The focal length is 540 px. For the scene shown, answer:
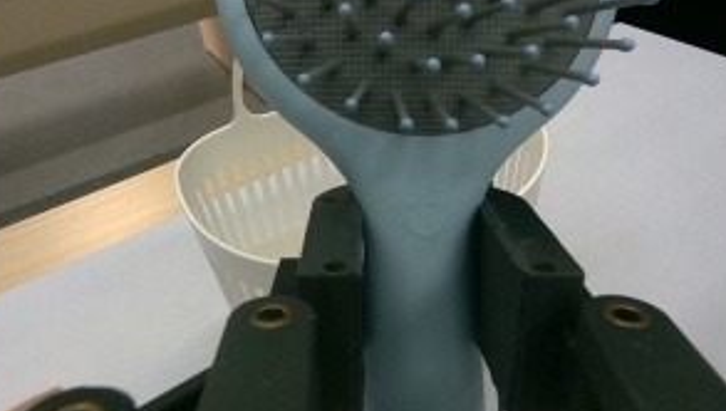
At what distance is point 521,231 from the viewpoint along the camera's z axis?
3.38 inches

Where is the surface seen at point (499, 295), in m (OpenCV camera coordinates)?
(0.021, 0.014, 0.084)

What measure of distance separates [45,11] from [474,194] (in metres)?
1.614

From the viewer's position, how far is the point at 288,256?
0.301 m

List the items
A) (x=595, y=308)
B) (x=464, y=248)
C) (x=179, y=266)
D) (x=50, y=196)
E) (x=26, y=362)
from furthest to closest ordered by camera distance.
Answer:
(x=50, y=196), (x=179, y=266), (x=26, y=362), (x=464, y=248), (x=595, y=308)

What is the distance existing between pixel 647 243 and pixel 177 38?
239.1 centimetres

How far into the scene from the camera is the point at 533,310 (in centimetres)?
7.6

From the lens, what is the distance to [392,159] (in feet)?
0.291

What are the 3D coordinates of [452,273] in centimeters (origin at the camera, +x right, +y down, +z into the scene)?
(1.5, 1.2, 9.2)

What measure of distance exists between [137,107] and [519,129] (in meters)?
2.034

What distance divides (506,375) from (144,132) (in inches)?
74.07

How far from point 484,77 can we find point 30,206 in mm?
1731

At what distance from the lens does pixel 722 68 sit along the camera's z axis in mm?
465

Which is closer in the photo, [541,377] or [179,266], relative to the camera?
[541,377]

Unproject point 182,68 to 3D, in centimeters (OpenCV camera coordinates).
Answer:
(-72.3, -55.1, 214.9)

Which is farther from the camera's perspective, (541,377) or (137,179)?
(137,179)

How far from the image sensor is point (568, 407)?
0.078 meters

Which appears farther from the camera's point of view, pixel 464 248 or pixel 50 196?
pixel 50 196

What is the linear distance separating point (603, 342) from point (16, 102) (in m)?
2.374

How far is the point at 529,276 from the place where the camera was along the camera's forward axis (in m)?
0.074

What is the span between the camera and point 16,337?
0.297 metres

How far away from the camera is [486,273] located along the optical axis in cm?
9.0

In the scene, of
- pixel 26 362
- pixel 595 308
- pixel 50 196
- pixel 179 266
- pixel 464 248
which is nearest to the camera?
pixel 595 308
